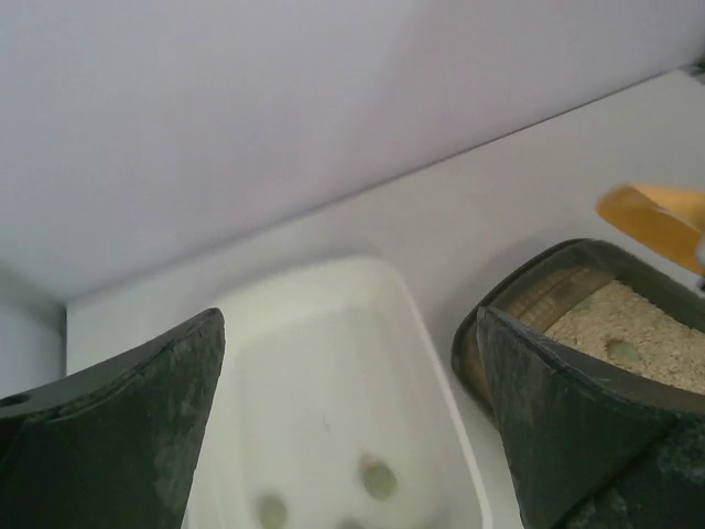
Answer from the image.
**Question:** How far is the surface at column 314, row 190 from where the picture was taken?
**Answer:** About 66.8 centimeters

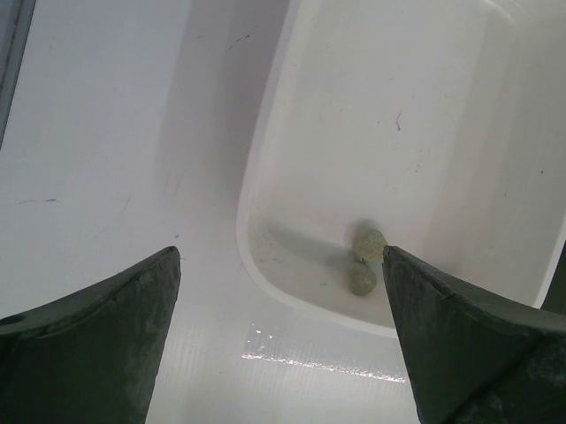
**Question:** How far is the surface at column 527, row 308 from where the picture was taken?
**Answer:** About 8.2 centimeters

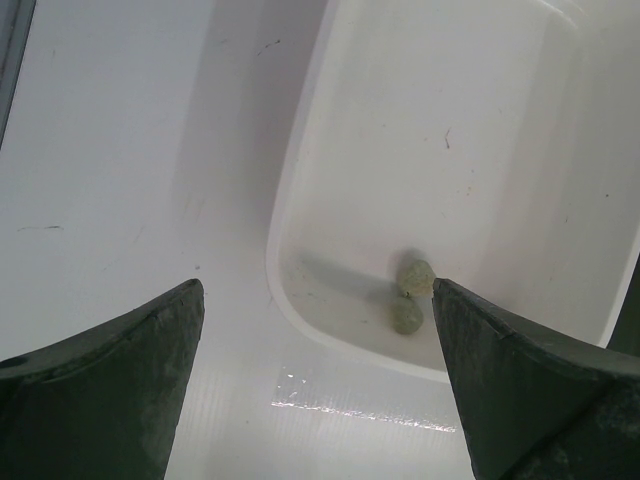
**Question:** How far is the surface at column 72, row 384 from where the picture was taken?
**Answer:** About 7.1 centimeters

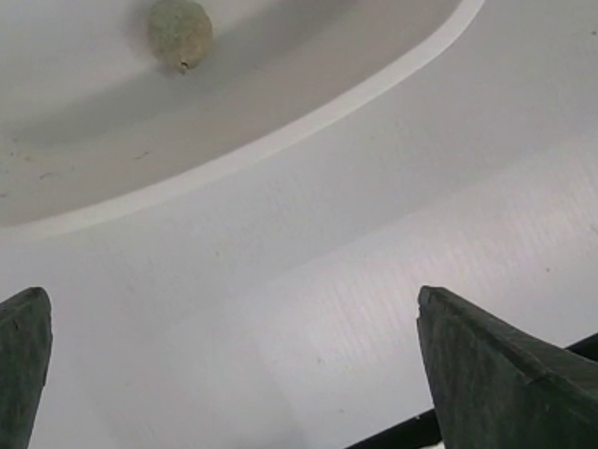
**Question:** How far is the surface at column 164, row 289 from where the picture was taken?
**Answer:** About 33.1 centimeters

